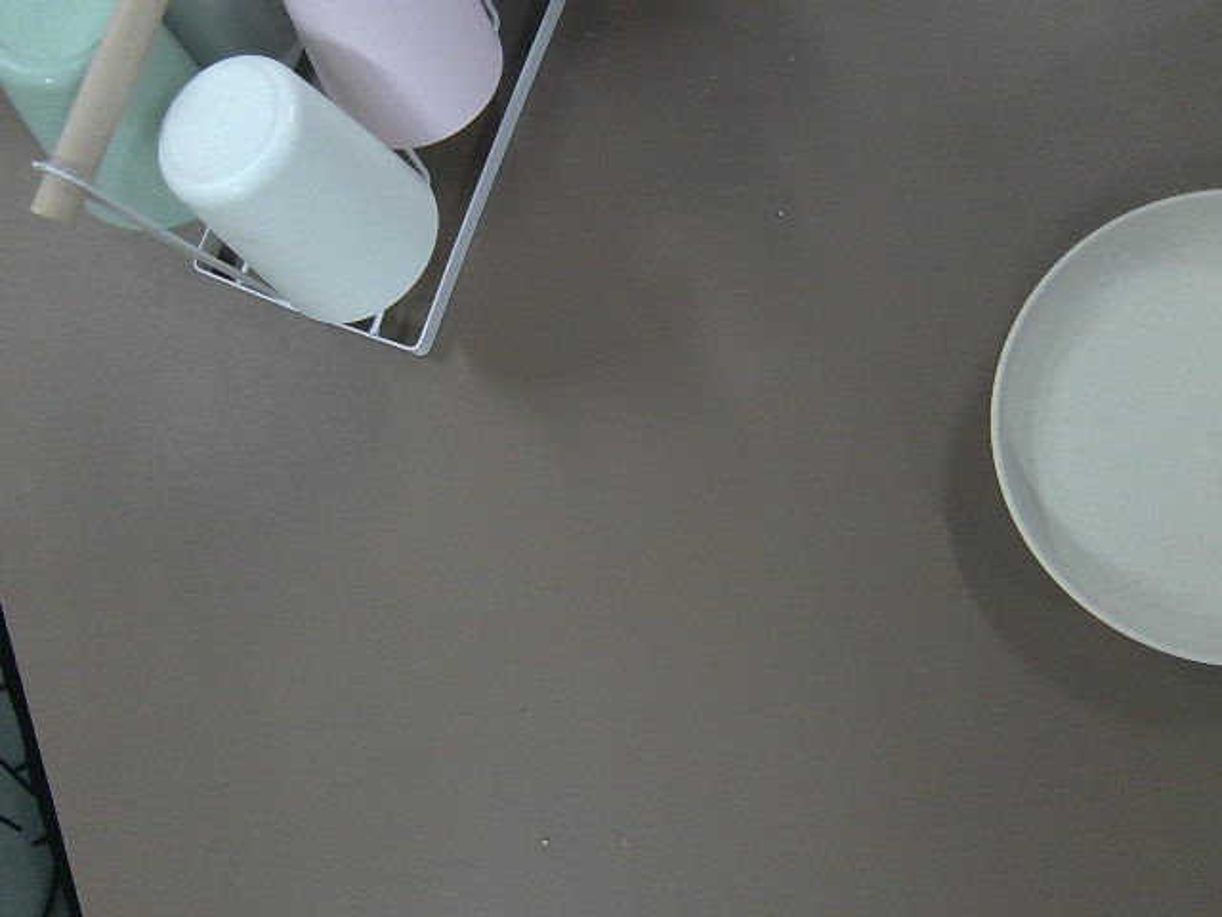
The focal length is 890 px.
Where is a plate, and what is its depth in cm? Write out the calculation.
Position in the image: (1127, 421)
Opposite edges: (1106, 224), (1106, 623)
Apparent span = 623 − 224 = 399 px
Physical span ≈ 17.0 cm
Depth = focal length × physical span / apparent span = 890 × 17.0 / 399 = 37.9 cm
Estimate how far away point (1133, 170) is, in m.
0.405
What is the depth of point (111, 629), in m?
0.456
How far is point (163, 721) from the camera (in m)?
0.448
